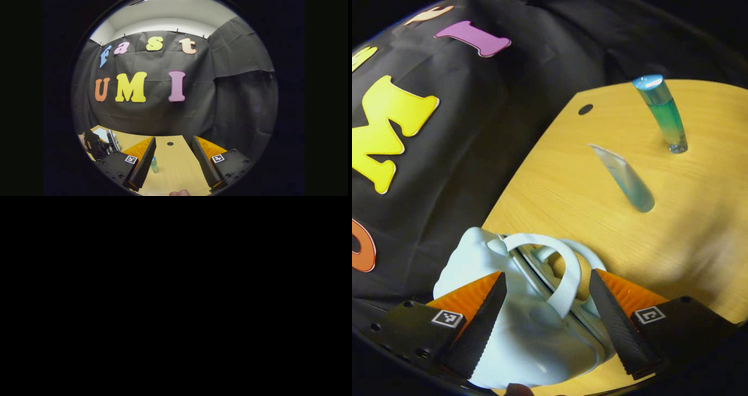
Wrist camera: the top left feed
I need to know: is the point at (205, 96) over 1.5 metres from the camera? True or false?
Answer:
False
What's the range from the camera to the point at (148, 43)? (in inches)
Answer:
Estimated at 29.4 inches.
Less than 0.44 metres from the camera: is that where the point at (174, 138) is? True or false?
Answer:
False
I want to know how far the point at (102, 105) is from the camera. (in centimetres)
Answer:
It's about 69.4 centimetres away.
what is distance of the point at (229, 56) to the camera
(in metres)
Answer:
Roughly 0.649 metres.
